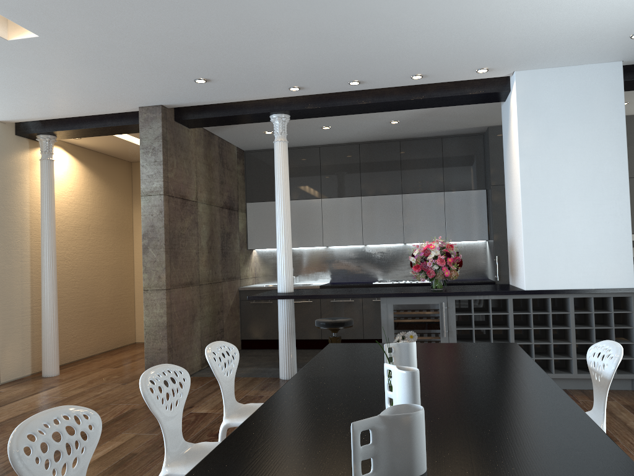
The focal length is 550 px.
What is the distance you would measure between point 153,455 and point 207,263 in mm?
3394

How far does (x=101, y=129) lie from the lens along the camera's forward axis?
21.1 feet

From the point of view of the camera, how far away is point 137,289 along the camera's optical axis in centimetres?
907

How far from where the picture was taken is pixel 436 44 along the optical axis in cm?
445

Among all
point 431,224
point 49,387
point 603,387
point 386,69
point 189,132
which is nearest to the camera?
point 603,387

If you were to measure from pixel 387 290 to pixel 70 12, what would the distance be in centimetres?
374

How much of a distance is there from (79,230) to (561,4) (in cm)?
654

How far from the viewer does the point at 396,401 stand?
6.50 feet

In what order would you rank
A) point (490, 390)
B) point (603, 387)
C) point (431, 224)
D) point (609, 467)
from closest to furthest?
point (609, 467), point (490, 390), point (603, 387), point (431, 224)

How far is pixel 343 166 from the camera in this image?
819 cm

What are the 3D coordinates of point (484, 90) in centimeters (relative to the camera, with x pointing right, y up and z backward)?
(168, 148, -551)

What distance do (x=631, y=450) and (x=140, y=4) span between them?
430 cm

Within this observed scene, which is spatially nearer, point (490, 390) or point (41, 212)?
point (490, 390)

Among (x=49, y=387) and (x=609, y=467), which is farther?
(x=49, y=387)

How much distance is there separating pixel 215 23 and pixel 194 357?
3.93 meters

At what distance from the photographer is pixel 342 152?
26.9 ft

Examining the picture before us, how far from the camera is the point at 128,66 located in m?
4.69

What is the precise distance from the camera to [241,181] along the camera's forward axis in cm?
835

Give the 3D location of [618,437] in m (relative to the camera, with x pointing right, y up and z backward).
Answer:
(2.08, -1.37, -3.79)

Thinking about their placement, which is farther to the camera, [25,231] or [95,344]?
[95,344]

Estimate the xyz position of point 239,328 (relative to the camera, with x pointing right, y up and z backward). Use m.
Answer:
(-1.12, -1.31, -8.00)

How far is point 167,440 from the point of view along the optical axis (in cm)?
243

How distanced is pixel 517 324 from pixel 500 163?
272 centimetres
